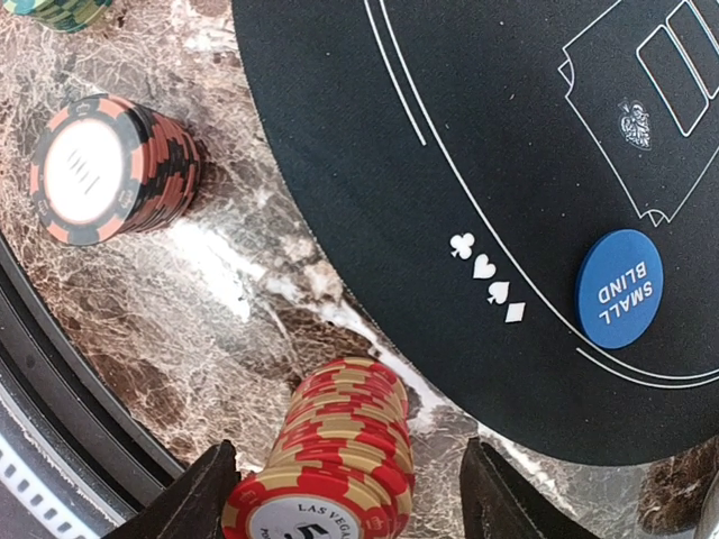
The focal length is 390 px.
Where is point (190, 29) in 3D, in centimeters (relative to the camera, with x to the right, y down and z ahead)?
(-5.6, -8.5, 10.9)

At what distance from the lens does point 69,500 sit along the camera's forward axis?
0.14 metres

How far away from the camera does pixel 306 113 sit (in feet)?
0.38

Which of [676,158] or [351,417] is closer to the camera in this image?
[351,417]

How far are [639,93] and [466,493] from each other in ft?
0.54

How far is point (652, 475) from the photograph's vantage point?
15.4cm

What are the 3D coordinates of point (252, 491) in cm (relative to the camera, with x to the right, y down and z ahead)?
(-2.1, 4.8, 7.2)

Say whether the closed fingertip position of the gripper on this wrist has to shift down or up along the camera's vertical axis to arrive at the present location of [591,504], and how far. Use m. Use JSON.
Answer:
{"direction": "down", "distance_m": 0.076}

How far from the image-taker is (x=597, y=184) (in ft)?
0.40

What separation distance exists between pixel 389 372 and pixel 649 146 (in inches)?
5.58

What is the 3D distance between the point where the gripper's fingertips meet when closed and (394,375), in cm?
4.4

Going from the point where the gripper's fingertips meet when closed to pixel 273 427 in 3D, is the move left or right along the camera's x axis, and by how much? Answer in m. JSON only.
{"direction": "left", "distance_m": 0.029}

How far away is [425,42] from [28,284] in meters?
0.18

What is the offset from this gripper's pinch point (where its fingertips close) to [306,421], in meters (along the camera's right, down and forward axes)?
(-0.012, -0.012, 0.001)

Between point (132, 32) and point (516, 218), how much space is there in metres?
0.16

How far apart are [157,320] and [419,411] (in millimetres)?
102

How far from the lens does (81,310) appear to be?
0.408 feet

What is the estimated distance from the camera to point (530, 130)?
0.389 feet

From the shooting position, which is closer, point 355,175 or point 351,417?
point 351,417

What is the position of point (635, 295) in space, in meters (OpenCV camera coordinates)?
(0.116, 0.010, 0.126)

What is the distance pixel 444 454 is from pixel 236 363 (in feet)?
0.29

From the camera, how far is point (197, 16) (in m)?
0.11

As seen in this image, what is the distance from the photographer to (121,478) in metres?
0.14

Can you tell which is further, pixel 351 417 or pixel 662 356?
pixel 662 356

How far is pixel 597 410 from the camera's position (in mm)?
139
